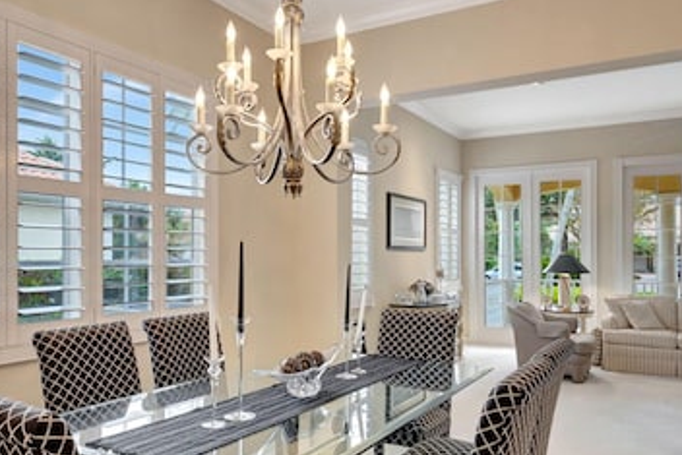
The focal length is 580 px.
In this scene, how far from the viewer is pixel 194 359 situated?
9.14 ft

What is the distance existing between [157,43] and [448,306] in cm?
437

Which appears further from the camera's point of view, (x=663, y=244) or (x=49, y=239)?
(x=663, y=244)

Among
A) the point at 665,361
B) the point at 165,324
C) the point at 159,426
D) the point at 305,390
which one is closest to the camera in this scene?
the point at 159,426

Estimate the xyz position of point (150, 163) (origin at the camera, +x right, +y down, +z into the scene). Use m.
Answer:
(-1.11, -0.37, 3.37)

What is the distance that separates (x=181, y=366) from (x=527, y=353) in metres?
4.18

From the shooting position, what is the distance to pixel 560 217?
7612mm

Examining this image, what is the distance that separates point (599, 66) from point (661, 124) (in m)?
4.20

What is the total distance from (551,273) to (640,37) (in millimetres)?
3727

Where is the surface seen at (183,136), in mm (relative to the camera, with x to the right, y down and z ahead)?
(-996, -566, 3655)

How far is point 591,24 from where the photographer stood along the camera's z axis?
3.55 metres

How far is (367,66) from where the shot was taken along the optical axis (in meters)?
4.25

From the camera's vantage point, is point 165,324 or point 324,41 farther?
point 324,41

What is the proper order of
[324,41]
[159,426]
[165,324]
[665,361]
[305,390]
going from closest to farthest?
[159,426] < [305,390] < [165,324] < [324,41] < [665,361]

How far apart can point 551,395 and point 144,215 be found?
239cm

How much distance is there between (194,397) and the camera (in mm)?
2187

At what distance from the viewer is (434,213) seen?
7.43 meters

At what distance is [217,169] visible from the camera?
152 inches

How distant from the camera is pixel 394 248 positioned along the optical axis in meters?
6.39

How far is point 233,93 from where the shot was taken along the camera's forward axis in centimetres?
217

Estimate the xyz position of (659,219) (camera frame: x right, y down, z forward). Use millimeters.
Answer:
(3832, -79, 7026)

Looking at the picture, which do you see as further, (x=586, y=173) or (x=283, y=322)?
(x=586, y=173)

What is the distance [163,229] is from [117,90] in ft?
2.69
